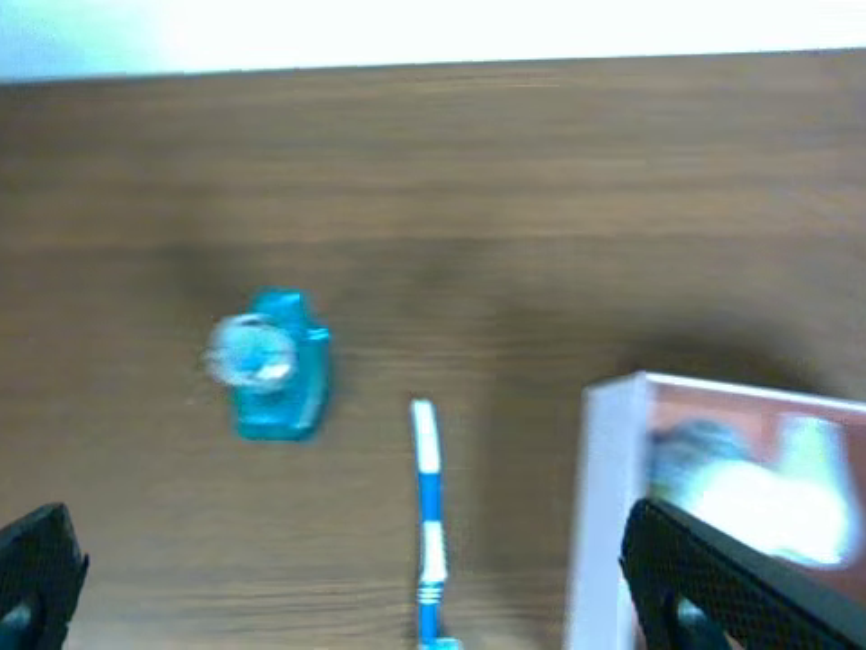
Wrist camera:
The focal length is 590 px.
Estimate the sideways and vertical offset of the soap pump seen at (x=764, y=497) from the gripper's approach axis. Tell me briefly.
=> Shift 185 millimetres to the right and 115 millimetres down.
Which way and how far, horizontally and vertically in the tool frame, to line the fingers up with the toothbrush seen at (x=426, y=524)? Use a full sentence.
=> It's 45 millimetres to the right and 216 millimetres down in the gripper's frame.
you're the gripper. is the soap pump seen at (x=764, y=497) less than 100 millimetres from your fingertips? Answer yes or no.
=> no
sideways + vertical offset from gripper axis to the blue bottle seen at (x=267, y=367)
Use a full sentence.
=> It's 39 millimetres to the left and 55 millimetres down in the gripper's frame.
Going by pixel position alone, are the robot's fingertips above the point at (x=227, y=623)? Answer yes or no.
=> Yes.
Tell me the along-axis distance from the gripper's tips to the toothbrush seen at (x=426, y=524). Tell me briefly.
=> Approximately 219 millimetres.
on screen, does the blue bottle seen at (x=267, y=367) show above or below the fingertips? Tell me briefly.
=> The blue bottle seen at (x=267, y=367) appears above the fingertips in the image.
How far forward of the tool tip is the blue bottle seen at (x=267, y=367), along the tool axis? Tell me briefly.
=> 148 millimetres in the pointing direction.
